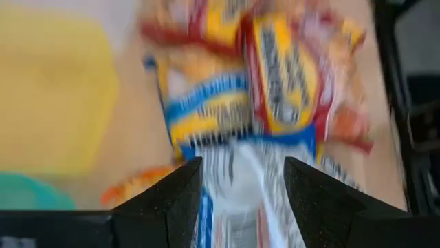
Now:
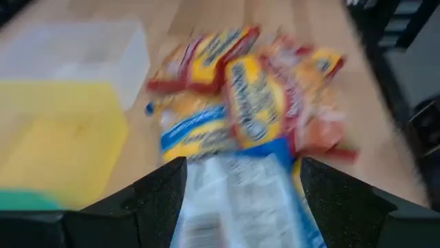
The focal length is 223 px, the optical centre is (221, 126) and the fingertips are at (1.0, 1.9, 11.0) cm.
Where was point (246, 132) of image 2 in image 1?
[275, 115]
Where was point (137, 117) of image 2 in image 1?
[130, 70]
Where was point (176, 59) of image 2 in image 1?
[184, 1]
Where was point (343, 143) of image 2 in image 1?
[365, 135]
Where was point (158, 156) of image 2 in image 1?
[164, 127]
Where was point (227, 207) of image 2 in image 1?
[267, 200]
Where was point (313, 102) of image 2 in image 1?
[344, 89]
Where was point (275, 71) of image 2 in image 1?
[307, 45]
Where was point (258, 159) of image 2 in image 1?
[289, 147]
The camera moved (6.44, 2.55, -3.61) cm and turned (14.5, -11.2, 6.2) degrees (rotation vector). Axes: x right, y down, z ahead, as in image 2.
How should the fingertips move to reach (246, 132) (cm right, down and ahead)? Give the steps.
Same point in image 1: (275, 115)
Lens distortion: small
Without the rotation = (275, 115) rotated by (-14.5, 11.2, -6.2) degrees = (327, 165)
Parallax in x = 327 - 246 = 81 px
Pixels from centre = 327 - 221 = 106 px
Depth = (focal length * move right - pixels from centre * move ahead) / parallax = (223 * 6.44 - 106 * (-3.61)) / 81 = (1436.12 - (-382.66)) / 81 = 1818.78 / 81 = 22.5 cm
Right of the camera = (x - centre x) * depth / focal length = (246 - 221) * 22.5 / 223 = 2.5 cm
Down from the camera = (y - centre y) * depth / focal length = (132 - 126) * 22.5 / 223 = 0.6 cm
Offset = (right, down, depth) - fingertips = (2.5, 0.6, 22.5) - (1.0, 1.9, 11.0) = (1.5, -1.3, 11.5) cm
Between the fingers? no
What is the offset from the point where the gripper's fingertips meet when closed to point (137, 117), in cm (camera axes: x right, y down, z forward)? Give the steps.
Same point in image 1: (130, 70)
Lens distortion: small
Without the rotation = (130, 70) rotated by (-14.5, 11.2, -6.2) degrees = (177, 136)
Parallax in x = 177 - 137 = 40 px
Pixels from centre = 177 - 221 = -44 px
Depth = (focal length * move right - pixels from centre * move ahead) / parallax = (223 * 6.44 - (-44) * (-3.61)) / 40 = (1436.12 - 158.84) / 40 = 1277.28 / 40 = 31.9 cm
Right of the camera = (x - centre x) * depth / focal length = (137 - 221) * 31.9 / 223 = -12.0 cm
Down from the camera = (y - centre y) * depth / focal length = (117 - 126) * 31.9 / 223 = -1.3 cm
Offset = (right, down, depth) - fingertips = (-12.0, -1.3, 31.9) - (1.0, 1.9, 11.0) = (-13.0, -3.2, 20.9) cm
Between the fingers? no
